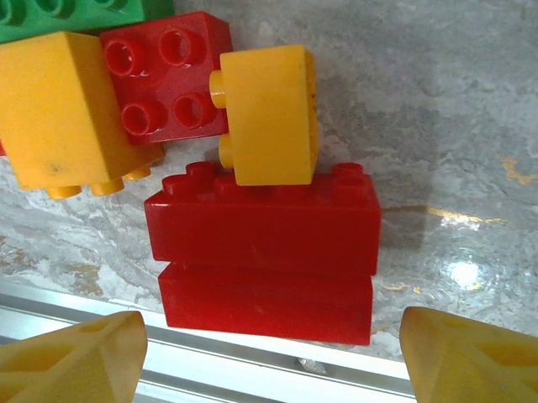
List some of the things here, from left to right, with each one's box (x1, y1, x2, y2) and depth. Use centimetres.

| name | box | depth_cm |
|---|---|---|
| yellow toy brick | [0, 32, 164, 199] | 8.7 |
| red toy brick | [101, 12, 232, 144] | 8.7 |
| red toy brick | [145, 162, 381, 276] | 8.2 |
| red toy brick | [159, 264, 372, 344] | 8.9 |
| yellow toy brick | [210, 45, 319, 186] | 7.4 |

